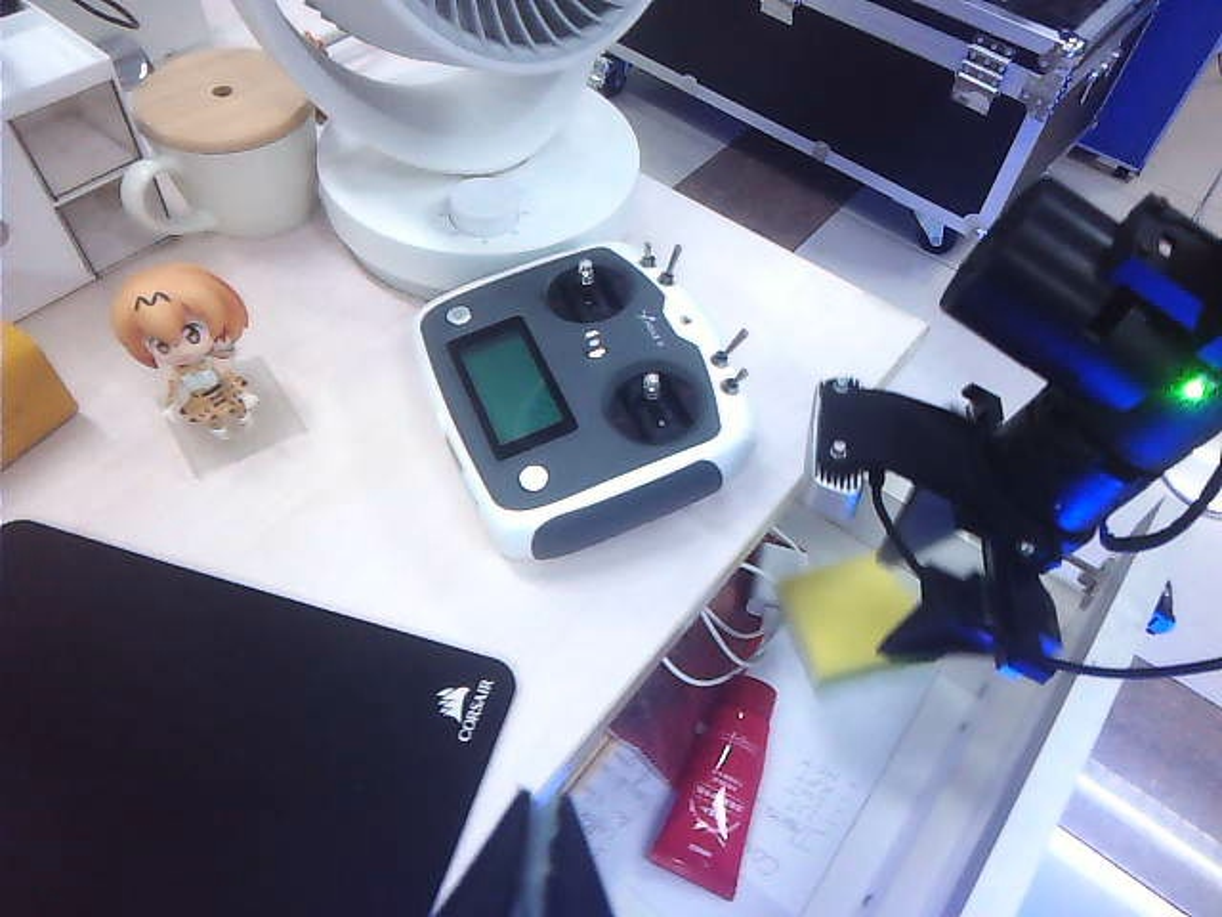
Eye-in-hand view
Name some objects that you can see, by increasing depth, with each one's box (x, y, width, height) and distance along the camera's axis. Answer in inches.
black mouse pad: [0, 522, 514, 395], 14.7 in
anime figurine: [111, 264, 147, 173], 16.1 in
yellow block: [0, 323, 78, 145], 17.5 in
white desk organizer: [0, 6, 160, 315], 18.9 in
red tube: [649, 676, 126, 224], 19.9 in
white fan: [235, 0, 414, 294], 20.9 in
white mug: [120, 118, 197, 119], 21.2 in
black flight case: [613, 0, 544, 248], 62.8 in

